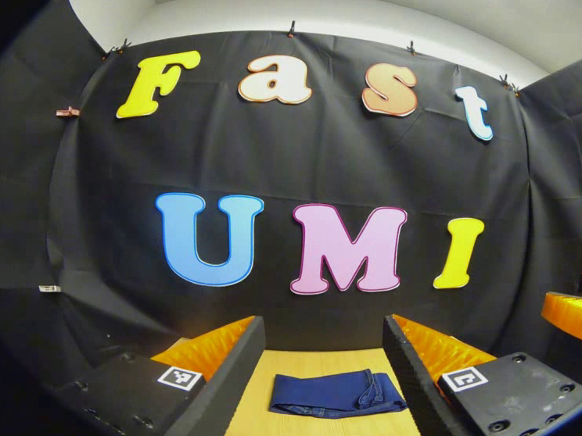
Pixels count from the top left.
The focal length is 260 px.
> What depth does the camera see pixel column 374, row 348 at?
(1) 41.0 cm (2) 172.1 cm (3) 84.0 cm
(3) 84.0 cm
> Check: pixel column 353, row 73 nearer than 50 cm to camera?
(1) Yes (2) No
(2) No
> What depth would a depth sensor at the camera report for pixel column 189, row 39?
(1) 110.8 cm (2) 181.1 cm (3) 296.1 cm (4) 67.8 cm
(4) 67.8 cm
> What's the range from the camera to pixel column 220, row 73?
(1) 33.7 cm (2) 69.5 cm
(2) 69.5 cm
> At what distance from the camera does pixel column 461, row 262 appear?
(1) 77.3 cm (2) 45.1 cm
(1) 77.3 cm
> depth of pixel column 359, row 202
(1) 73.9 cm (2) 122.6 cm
(1) 73.9 cm
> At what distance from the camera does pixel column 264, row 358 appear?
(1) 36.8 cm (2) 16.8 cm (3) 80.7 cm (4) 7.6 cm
(3) 80.7 cm
